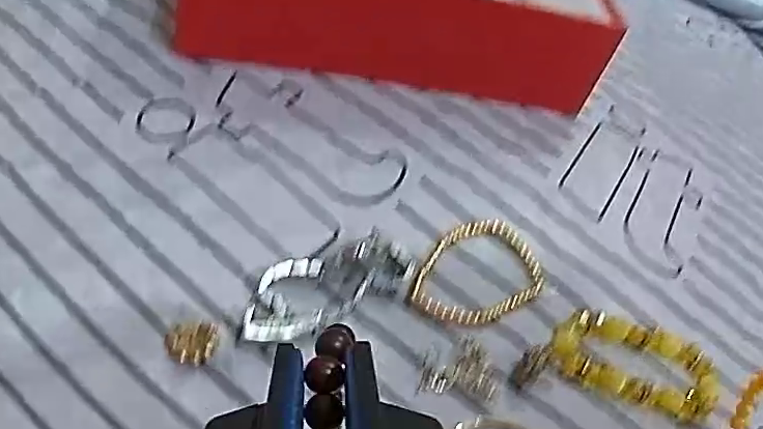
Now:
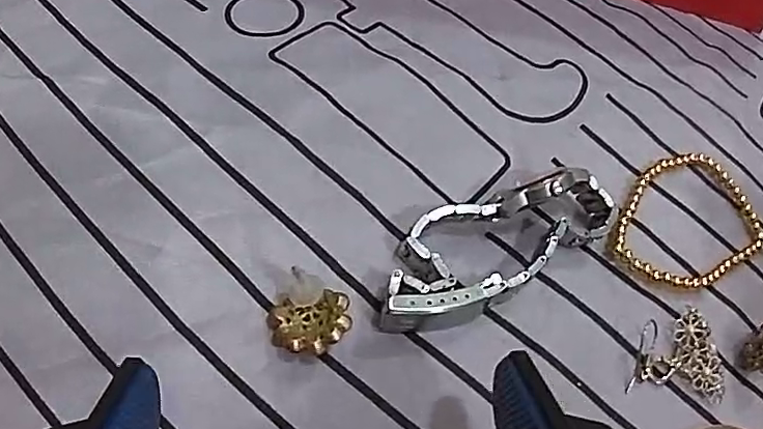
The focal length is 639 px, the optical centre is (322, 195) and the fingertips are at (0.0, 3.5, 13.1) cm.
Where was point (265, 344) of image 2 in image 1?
[163, 356]
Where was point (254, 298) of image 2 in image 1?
[155, 327]
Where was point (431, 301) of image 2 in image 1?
[272, 331]
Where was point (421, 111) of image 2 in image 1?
[277, 195]
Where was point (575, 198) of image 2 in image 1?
[381, 258]
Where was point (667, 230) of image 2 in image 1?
[459, 279]
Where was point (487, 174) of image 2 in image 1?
[321, 241]
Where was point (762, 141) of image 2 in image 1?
[557, 208]
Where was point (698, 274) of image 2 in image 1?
[481, 312]
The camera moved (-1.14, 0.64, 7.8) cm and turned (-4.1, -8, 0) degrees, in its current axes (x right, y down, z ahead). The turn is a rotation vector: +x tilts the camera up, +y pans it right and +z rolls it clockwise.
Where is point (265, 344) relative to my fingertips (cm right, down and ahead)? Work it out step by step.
In image 1: (163, 356)
Lens distortion: too large to triangulate
Depth: about 14.3 cm
Right of the camera = (x - centre x) * depth / focal length = (265 - 322) * 14.3 / 639 = -1.3 cm
Down from the camera = (y - centre y) * depth / focal length = (344 - 195) * 14.3 / 639 = 3.3 cm
From the fingertips = (right, down, depth) - fingertips = (-1.3, 3.3, 14.3) - (0.0, 3.5, 13.1) = (-1.3, -0.2, 1.2) cm
Would the fingertips close on that exact spot? maybe
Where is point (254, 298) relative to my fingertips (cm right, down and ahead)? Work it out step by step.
In image 1: (155, 327)
Lens distortion: too large to triangulate
Depth: about 14.8 cm
Right of the camera = (x - centre x) * depth / focal length = (254 - 322) * 14.8 / 639 = -1.6 cm
Down from the camera = (y - centre y) * depth / focal length = (298 - 195) * 14.8 / 639 = 2.4 cm
From the fingertips = (right, down, depth) - fingertips = (-1.6, 2.4, 14.8) - (0.0, 3.5, 13.1) = (-1.6, -1.1, 1.7) cm
Would the fingertips close on that exact spot? no
